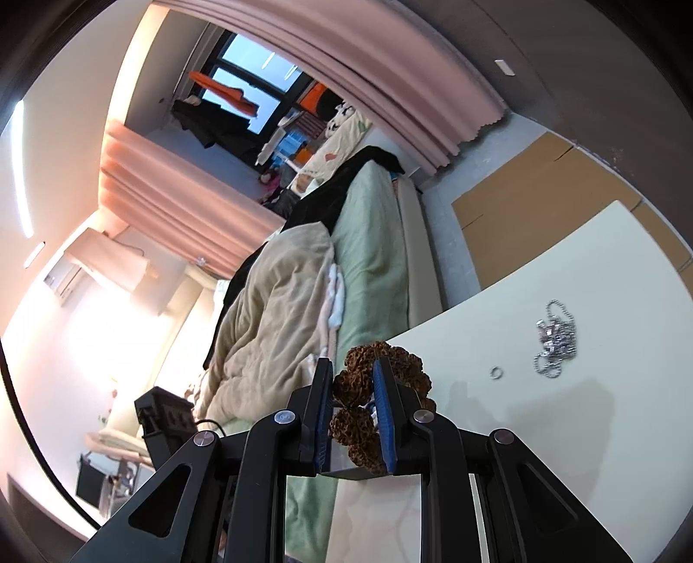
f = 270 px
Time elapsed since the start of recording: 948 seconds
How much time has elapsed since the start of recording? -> 948 seconds
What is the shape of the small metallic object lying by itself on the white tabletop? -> It is shaped like a ring.
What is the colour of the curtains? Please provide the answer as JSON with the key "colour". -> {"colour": "pink"}
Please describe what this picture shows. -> The picture shows a tilted view of a bedroom in which a black gripper holds a bumpy brown item beside a white tabletop with small silver items on it, with a bed, pink curtains and a window in the background.
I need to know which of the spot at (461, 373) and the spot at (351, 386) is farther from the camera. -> spot at (461, 373)
